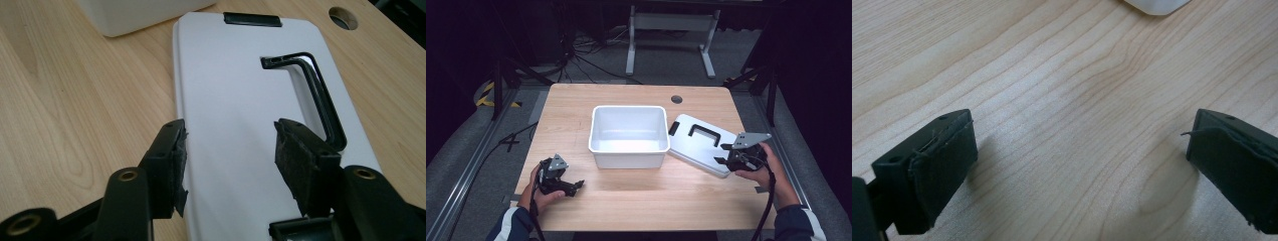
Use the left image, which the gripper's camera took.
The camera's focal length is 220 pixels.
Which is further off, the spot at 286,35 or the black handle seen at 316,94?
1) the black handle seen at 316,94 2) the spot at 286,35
2
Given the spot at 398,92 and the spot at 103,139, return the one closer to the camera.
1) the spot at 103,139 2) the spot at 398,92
1
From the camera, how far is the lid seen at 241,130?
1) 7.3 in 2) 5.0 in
1
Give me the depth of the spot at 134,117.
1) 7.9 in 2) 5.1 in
1
